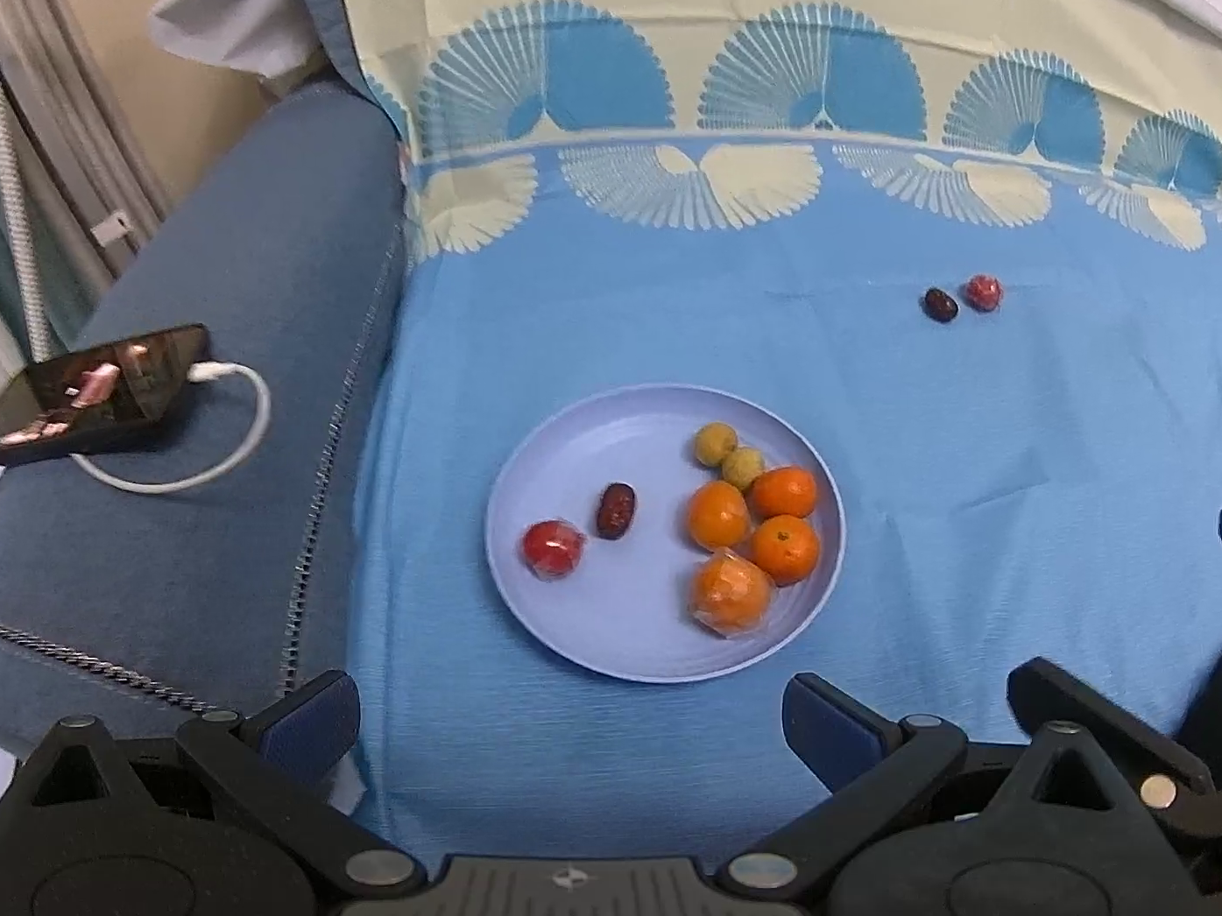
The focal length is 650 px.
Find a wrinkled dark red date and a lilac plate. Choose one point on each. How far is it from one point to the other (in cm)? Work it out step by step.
Wrinkled dark red date: pixel (617, 506), depth ≈ 37.2 cm
Lilac plate: pixel (617, 616), depth ≈ 35.0 cm
Difference across the image ≈ 6.0 cm
Depth difference = 37.2 − 35.0 = 2.2 cm
Distance = √(difference across the image² + depth difference²) = √(6.0² + 2.2²) = 6.4 cm
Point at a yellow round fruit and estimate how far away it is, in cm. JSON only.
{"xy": [714, 443], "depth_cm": 38.7}
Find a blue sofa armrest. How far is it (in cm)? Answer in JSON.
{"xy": [139, 613], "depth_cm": 23.4}
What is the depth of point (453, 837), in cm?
29.3
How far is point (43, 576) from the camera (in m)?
0.220
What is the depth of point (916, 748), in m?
0.085
